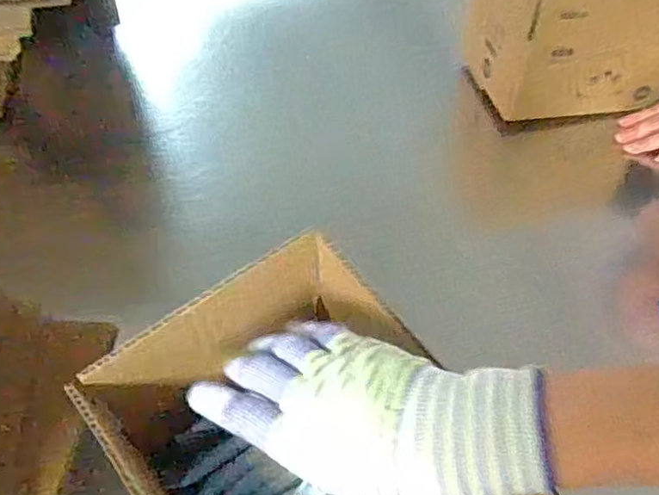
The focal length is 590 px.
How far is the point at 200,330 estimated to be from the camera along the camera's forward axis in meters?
0.353

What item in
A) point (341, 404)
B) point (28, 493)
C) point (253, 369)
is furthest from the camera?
point (28, 493)

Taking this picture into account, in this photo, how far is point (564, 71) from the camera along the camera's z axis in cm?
73.5

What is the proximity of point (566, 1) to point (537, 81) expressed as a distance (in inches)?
3.84

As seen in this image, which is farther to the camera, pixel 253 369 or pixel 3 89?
pixel 3 89

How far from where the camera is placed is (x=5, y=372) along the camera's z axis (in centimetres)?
49.2

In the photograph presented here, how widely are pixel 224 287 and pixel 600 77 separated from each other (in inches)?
24.90

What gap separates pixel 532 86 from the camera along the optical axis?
0.733 meters

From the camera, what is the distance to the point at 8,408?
484 millimetres

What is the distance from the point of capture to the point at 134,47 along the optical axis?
5.202ft

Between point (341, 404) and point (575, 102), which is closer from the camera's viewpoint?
point (341, 404)

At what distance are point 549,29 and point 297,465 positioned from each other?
1.955 feet

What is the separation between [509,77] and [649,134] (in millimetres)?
209

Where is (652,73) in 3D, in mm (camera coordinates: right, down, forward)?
(439, -237, 767)

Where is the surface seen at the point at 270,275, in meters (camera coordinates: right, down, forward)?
(-0.034, 0.019, 0.370)

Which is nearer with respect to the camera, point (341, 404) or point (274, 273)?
point (341, 404)

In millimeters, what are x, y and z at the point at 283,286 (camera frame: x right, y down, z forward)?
(-28, 26, 392)

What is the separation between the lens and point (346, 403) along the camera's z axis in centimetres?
27.2

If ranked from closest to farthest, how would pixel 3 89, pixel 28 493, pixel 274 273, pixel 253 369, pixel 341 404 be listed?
pixel 341 404 → pixel 253 369 → pixel 274 273 → pixel 28 493 → pixel 3 89

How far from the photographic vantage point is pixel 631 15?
69.8 centimetres

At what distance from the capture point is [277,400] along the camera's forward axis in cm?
29.3

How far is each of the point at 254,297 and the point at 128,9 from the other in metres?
1.390

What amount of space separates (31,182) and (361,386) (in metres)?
0.689
